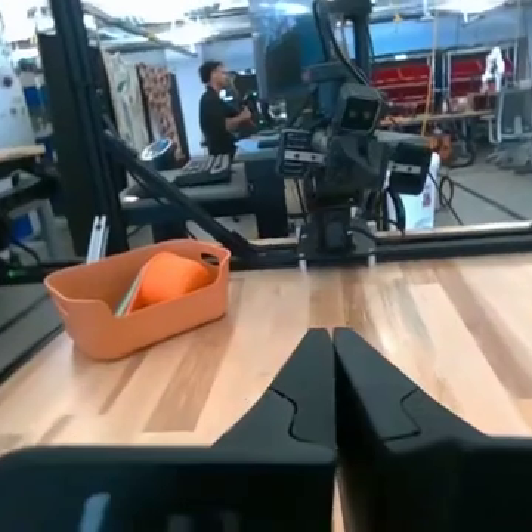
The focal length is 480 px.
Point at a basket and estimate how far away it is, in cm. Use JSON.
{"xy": [89, 287], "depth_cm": 61.3}
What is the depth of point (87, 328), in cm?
51.5
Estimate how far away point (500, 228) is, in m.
0.810
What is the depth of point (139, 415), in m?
0.427
